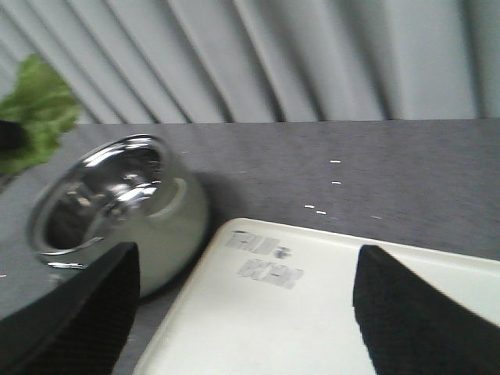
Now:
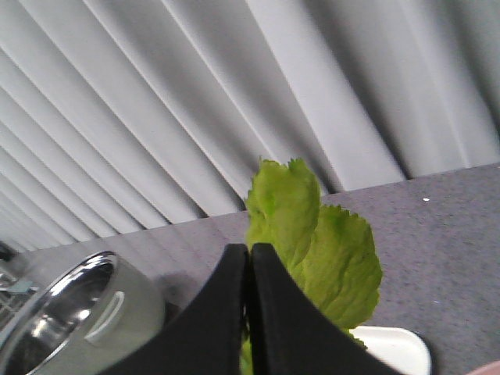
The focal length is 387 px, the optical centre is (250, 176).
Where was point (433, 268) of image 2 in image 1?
out of view
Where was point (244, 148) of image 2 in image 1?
[308, 54]
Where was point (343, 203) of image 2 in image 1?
[403, 131]
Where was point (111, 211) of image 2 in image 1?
[124, 97]
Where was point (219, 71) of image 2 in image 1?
out of view
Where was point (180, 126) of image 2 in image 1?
[242, 16]
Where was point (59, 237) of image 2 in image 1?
hidden
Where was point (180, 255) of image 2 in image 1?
[209, 155]
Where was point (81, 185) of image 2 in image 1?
[98, 62]
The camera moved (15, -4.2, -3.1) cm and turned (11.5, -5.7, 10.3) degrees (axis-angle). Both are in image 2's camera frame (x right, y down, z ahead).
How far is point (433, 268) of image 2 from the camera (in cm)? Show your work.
Same point in image 1: out of view, so can't triangulate
Depth by eye ≈ 44.2 cm
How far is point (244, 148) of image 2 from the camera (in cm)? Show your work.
Same point in image 1: (308, 54)
Lens distortion: small
With the camera's turn undone = (308, 54) rotated by (-11.5, 5.7, -10.3) degrees = (329, 122)
Parallax in x = 329 − 244 = 85 px
Pixels from centre = 329 − 250 = 79 px
Depth = (focal length × move right − pixels from centre × move ahead) / parallax = (387 × 15 − 79 × (-3.1)) / 85 = (5805 − (-244.9)) / 85 = 6049.9 / 85 = 71.2 cm
